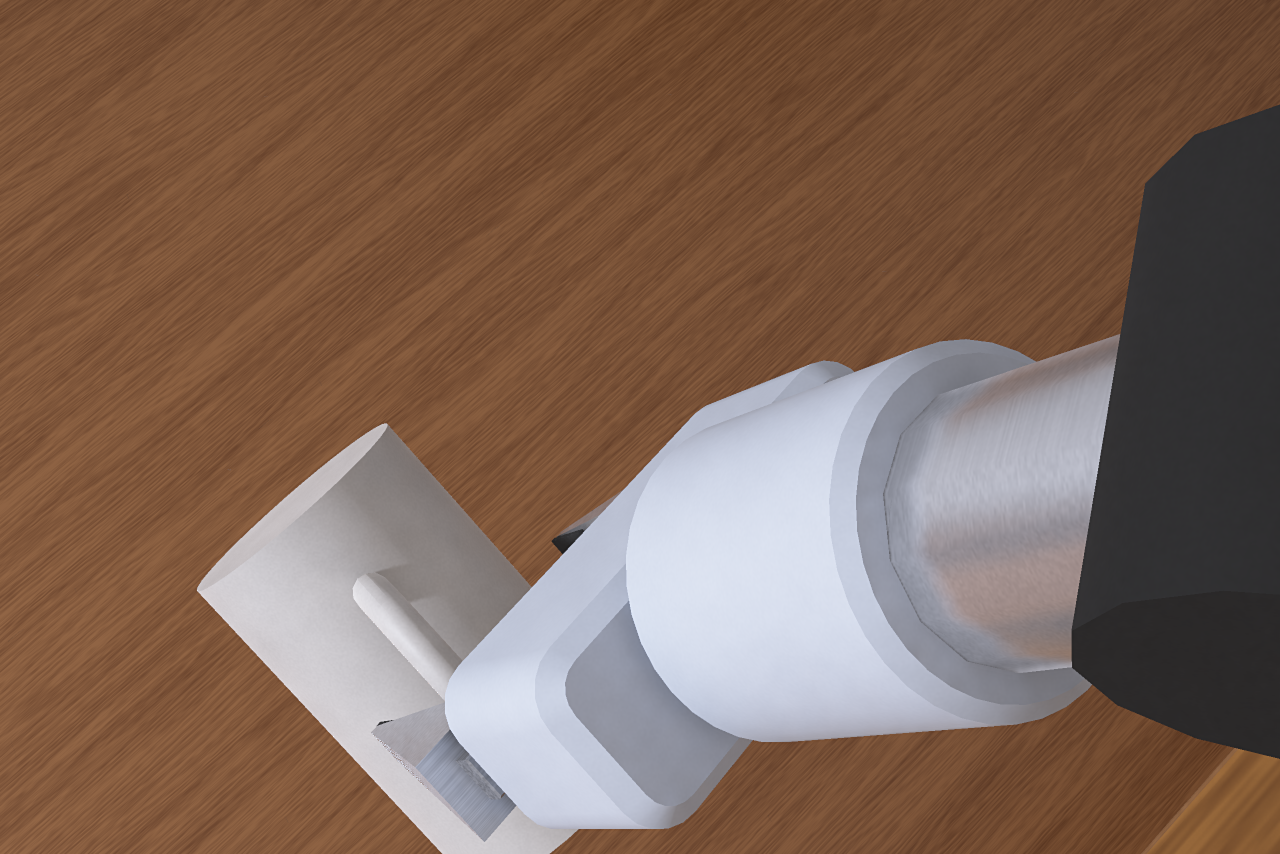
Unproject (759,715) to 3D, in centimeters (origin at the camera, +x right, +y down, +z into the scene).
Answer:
(2.2, 5.2, 32.9)

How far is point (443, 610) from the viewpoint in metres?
0.48

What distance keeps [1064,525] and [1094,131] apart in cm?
147.5

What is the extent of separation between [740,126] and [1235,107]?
0.46 meters

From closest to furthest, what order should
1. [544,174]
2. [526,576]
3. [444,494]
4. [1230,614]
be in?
[1230,614], [444,494], [526,576], [544,174]

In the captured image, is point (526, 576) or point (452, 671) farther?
point (526, 576)

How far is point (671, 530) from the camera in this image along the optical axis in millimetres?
331

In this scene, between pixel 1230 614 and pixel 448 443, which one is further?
pixel 448 443

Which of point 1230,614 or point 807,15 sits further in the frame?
point 807,15

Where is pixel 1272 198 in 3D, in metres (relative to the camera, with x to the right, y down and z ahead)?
(0.079, -0.028, 0.225)

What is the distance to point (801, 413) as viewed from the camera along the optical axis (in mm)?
309

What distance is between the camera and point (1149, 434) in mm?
223

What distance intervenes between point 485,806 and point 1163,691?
185 millimetres

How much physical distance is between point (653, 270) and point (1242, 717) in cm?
137.1

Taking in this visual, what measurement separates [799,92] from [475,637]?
1258 millimetres

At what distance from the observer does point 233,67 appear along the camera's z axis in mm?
1688

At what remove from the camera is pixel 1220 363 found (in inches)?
8.63

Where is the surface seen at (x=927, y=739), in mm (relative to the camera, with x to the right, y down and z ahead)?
(226, 246, 1426)

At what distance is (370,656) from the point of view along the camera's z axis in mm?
478

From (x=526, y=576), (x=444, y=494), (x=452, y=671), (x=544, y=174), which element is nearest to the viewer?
(x=452, y=671)

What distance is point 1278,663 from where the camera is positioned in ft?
0.72

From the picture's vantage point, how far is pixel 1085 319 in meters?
1.57

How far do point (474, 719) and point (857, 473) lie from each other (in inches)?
4.53
